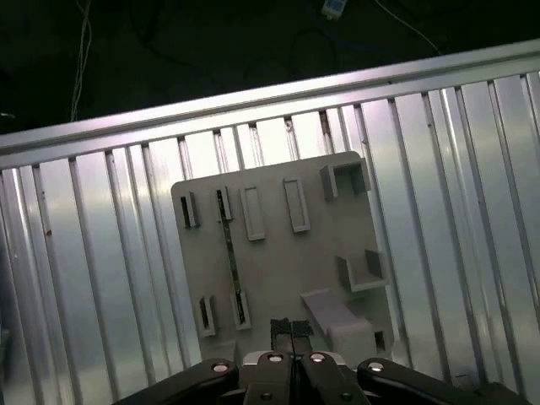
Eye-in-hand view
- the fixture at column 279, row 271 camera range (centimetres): 35.5
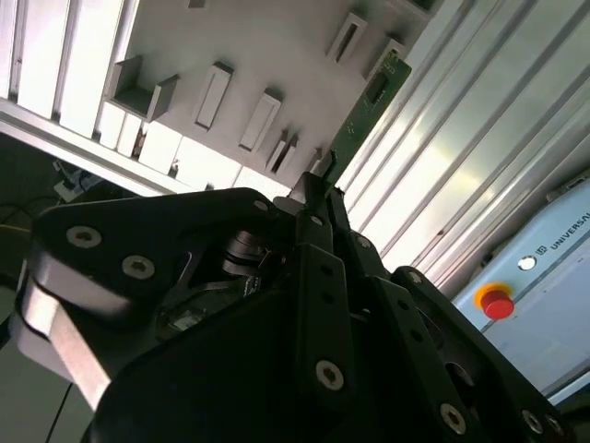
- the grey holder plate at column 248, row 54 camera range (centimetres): 30.0
